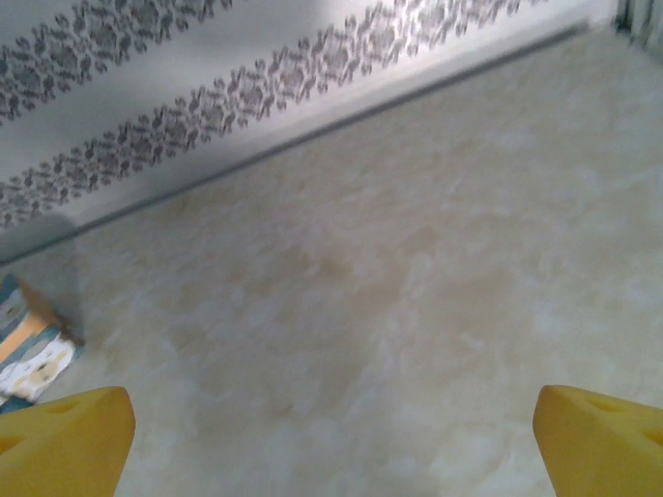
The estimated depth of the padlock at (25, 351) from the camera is 40.3 cm.
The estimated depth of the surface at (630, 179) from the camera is 31.5 cm.
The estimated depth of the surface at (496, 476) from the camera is 23.1 cm.
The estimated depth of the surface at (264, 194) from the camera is 50.0 cm.
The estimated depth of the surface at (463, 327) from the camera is 29.5 cm.
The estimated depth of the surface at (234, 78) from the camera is 51.3 cm.
